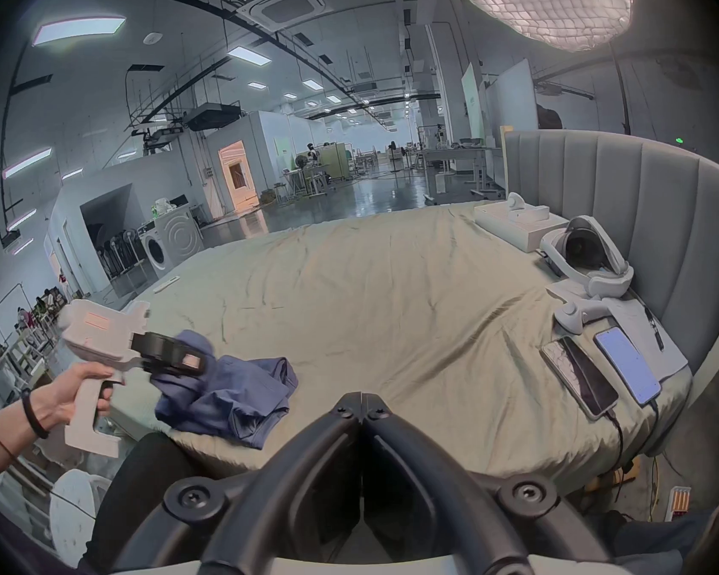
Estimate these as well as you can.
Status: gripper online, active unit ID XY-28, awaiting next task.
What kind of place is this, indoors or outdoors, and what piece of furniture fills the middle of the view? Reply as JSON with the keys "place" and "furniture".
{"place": "indoors", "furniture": "bed"}
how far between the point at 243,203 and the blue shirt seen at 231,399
763.3 cm
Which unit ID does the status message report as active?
The active unit ID is XY-28.
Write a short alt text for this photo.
A wide-angle view over a bed in a large workshop-like room, with a hand holding a gripper device beside crumpled cloth.
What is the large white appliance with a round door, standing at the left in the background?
It is a front-loading machine that looks like a washing machine.
